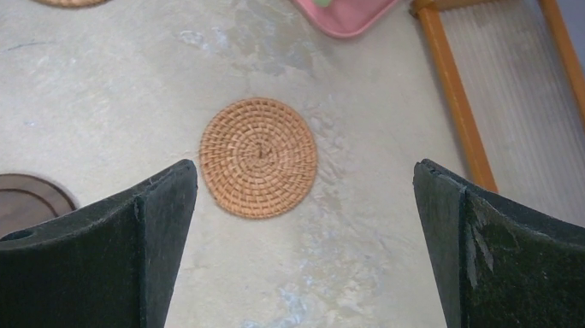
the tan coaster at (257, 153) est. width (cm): 10
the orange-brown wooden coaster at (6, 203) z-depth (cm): 25
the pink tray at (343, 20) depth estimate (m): 0.35
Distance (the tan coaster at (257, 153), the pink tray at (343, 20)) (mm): 150
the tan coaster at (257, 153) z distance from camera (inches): 12
